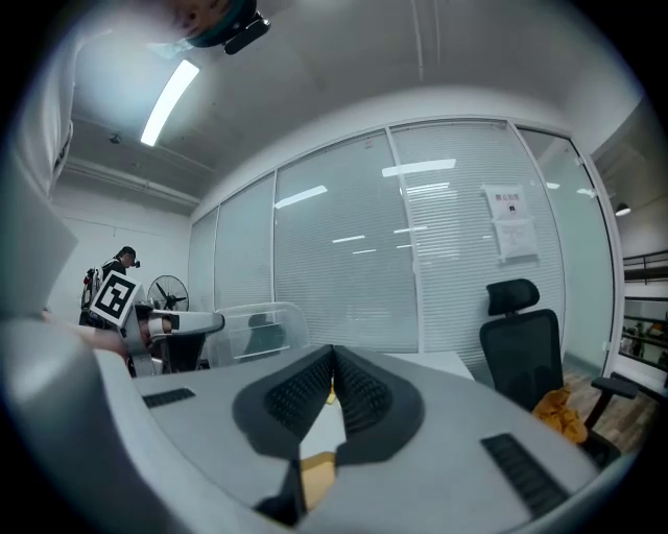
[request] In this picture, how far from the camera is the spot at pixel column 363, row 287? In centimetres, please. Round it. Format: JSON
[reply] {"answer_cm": 98}
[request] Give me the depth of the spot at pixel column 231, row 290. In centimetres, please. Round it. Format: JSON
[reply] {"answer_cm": 153}
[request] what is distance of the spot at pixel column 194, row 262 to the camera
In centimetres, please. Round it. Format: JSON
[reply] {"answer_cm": 205}
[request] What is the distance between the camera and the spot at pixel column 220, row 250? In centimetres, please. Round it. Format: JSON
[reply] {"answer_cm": 169}
